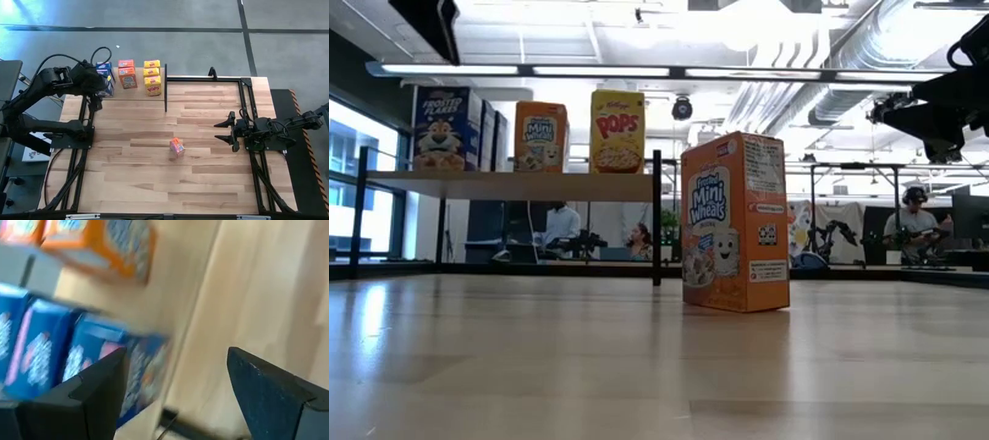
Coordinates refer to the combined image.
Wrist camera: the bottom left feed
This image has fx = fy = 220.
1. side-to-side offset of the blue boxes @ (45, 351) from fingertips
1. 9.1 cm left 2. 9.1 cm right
1
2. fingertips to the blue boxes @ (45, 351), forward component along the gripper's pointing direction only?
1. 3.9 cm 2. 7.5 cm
1
